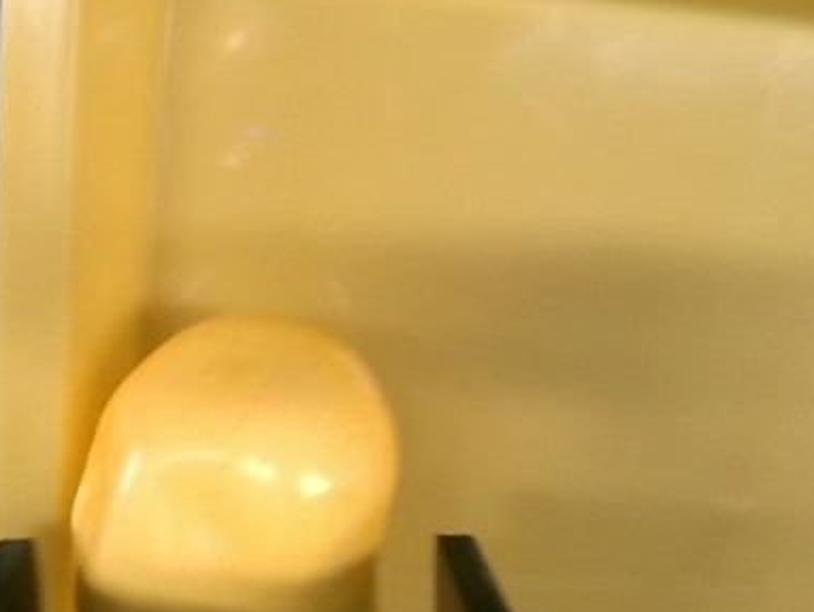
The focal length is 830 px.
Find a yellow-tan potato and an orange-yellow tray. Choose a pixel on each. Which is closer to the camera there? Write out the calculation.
Yellow-tan potato: pixel (233, 474), depth ≈ 13.7 cm
Orange-yellow tray: pixel (561, 195), depth ≈ 17.8 cm
Depths: 13.7 < 17.8
Closer to the camera: yellow-tan potato
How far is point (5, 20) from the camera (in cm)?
14.0
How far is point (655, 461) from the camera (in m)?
0.19
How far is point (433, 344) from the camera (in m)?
0.18
